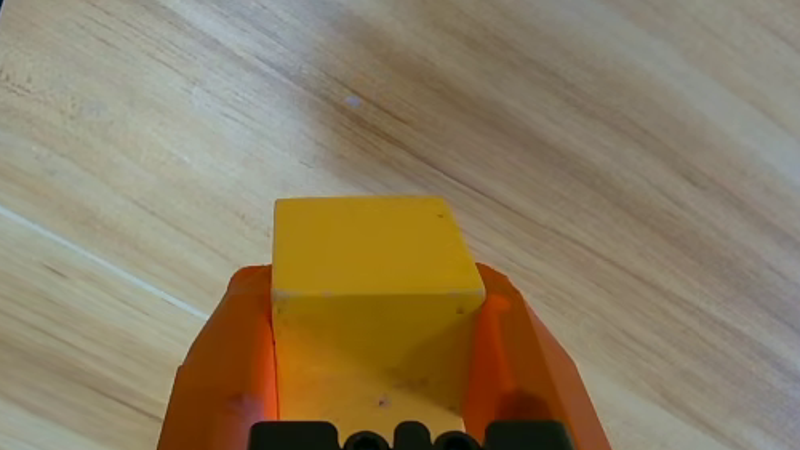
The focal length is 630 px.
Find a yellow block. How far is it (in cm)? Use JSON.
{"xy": [378, 285], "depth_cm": 11.8}
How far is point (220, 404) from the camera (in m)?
0.100
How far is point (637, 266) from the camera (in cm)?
21.9
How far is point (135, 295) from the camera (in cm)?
23.7
